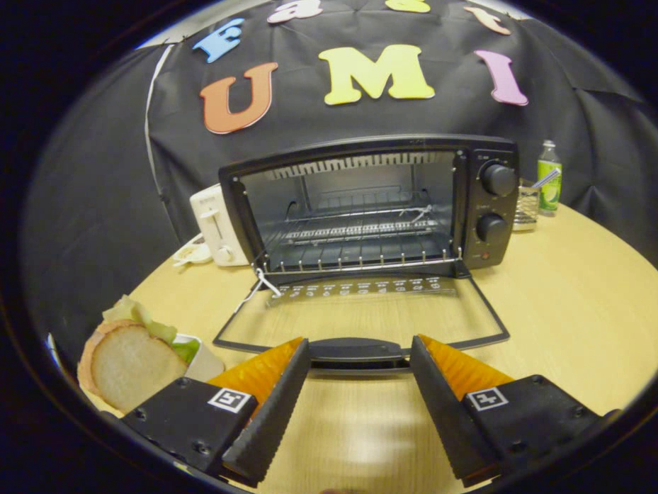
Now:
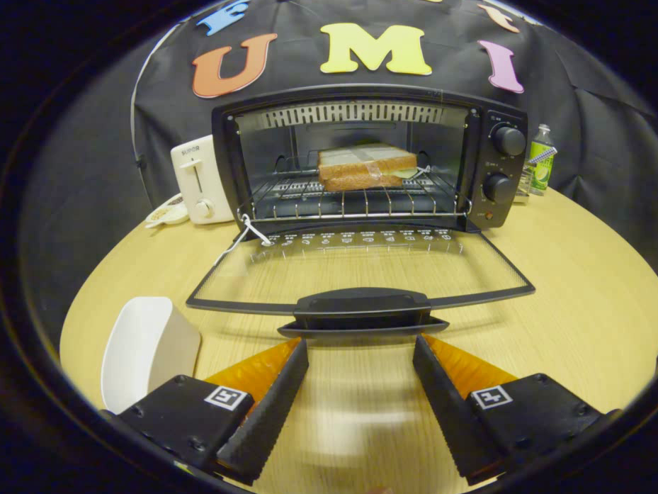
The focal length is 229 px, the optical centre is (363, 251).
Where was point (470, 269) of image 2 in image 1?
[461, 311]
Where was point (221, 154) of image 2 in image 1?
[232, 211]
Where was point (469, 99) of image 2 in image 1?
[454, 141]
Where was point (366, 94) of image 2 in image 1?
[354, 151]
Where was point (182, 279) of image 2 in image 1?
[209, 317]
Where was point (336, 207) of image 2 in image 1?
[338, 258]
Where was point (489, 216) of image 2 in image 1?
[485, 256]
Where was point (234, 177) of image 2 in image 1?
[247, 232]
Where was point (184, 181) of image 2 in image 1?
[205, 228]
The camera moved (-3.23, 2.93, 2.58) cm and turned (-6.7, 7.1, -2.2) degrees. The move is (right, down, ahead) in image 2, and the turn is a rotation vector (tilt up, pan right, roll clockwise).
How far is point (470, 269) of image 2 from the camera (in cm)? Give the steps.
In image 1: (461, 311)
Lens distortion: too large to triangulate
Estimated depth ≈ 21.3 cm
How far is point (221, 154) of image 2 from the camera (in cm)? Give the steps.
In image 1: (232, 211)
Lens distortion: too large to triangulate
Estimated depth ≈ 17.8 cm
